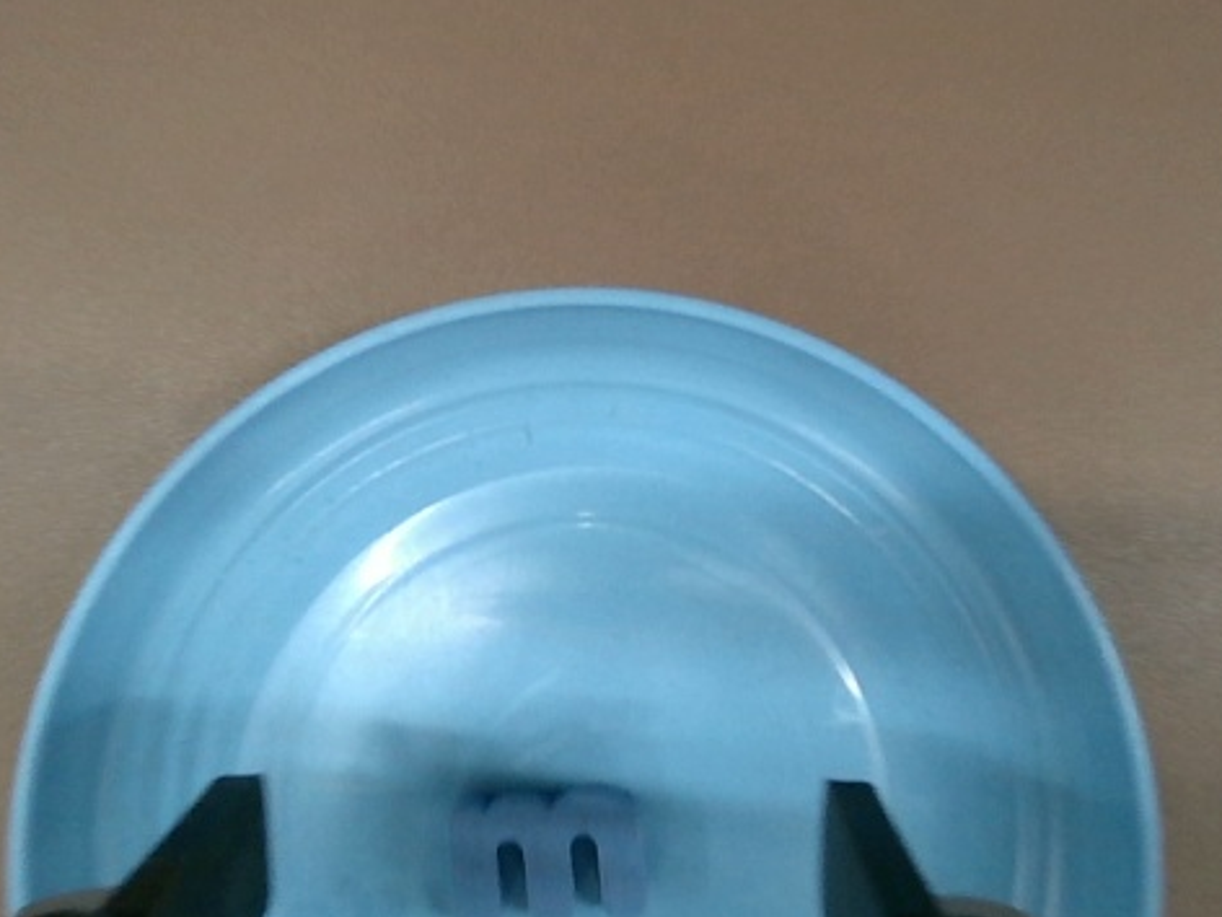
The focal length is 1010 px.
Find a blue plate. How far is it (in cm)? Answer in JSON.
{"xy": [640, 542], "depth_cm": 19.7}
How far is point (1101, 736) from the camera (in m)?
0.175
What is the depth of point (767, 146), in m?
0.208
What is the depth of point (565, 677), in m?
0.197
